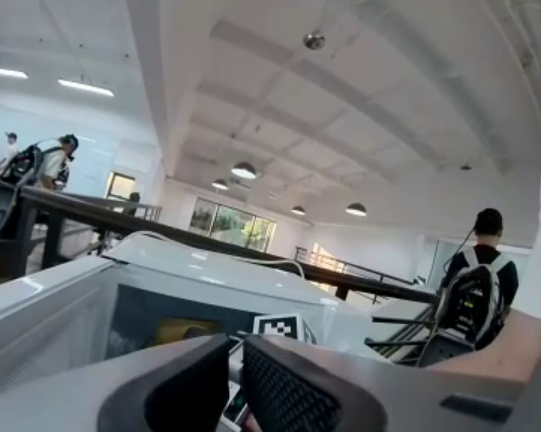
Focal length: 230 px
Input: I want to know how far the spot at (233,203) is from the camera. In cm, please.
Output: The spot at (233,203) sits about 631.9 cm away.
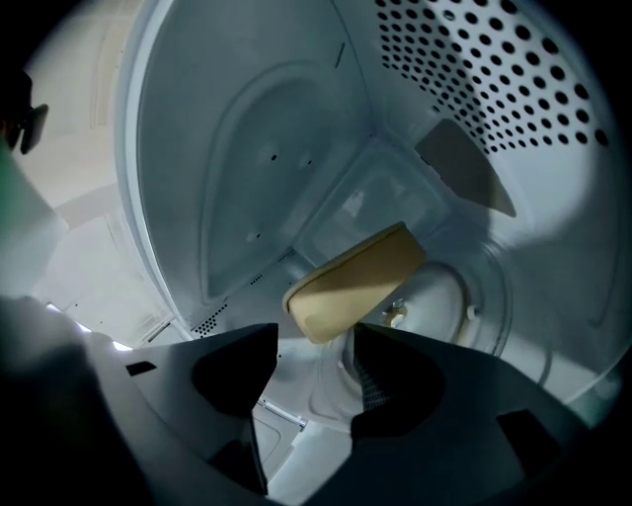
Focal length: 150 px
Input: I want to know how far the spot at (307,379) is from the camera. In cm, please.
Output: The spot at (307,379) sits about 18.8 cm away.
